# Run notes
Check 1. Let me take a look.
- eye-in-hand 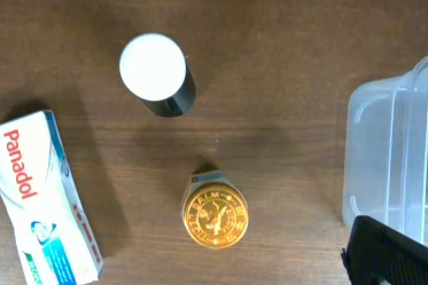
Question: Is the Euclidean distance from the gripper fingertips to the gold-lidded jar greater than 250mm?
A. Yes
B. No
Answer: B. No

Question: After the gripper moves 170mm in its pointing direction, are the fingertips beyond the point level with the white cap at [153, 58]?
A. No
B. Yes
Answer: B. Yes

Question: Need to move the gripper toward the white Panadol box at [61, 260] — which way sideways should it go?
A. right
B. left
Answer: B. left

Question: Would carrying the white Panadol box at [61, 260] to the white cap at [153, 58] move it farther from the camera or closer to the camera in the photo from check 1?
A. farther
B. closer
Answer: B. closer

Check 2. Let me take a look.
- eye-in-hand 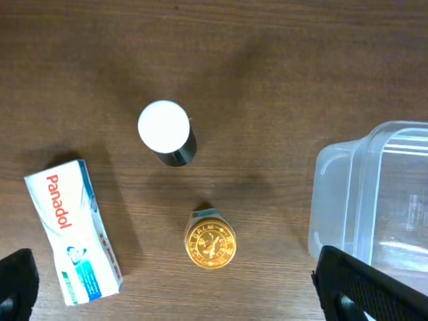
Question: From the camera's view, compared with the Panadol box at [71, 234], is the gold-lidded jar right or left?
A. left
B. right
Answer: B. right

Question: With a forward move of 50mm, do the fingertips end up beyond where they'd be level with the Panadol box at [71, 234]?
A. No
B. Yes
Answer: A. No

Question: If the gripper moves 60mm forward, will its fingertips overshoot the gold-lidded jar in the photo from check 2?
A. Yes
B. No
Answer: B. No

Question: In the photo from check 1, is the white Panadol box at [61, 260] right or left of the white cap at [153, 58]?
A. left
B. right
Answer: A. left

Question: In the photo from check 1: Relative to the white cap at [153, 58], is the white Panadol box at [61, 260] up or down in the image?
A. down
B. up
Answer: A. down

